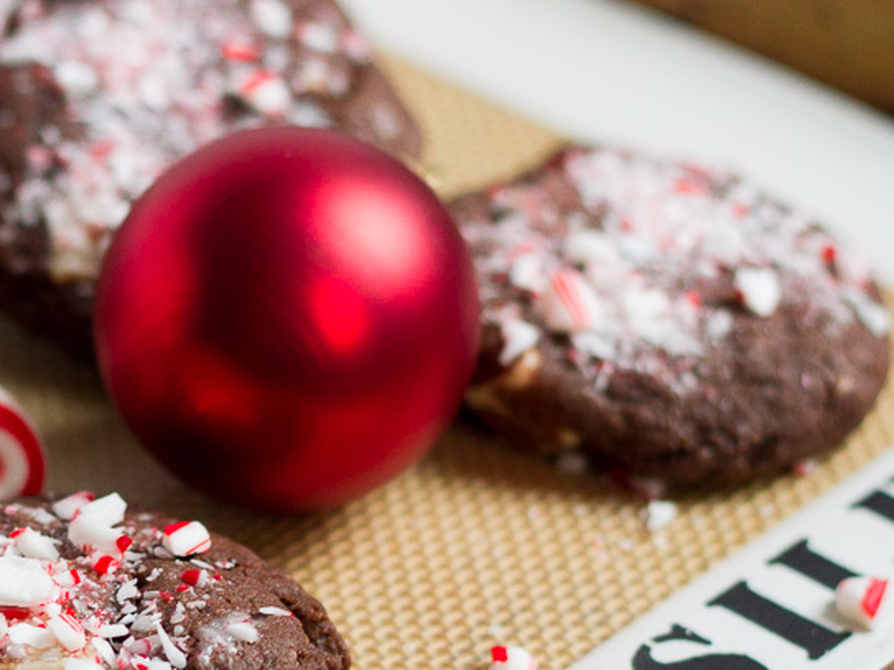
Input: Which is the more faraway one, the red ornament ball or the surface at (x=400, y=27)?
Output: The surface at (x=400, y=27).
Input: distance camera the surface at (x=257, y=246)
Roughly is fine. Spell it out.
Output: Thirty-five centimetres.
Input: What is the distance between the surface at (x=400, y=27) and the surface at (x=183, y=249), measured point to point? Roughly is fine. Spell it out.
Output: Fourteen centimetres.
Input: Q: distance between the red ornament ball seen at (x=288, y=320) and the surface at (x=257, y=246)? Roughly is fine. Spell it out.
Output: One centimetre.
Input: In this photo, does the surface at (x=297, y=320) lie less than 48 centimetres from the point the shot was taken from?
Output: Yes.
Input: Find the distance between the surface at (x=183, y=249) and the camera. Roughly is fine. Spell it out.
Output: Thirty-five centimetres.
